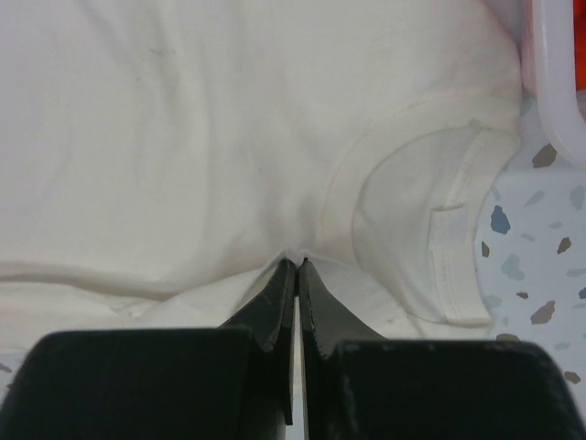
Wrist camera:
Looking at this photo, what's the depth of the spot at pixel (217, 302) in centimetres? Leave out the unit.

29.3

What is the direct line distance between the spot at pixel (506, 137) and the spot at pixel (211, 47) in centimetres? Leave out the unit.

21.3

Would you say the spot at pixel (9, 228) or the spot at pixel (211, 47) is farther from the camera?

spot at pixel (9, 228)

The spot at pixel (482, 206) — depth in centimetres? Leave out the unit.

25.5

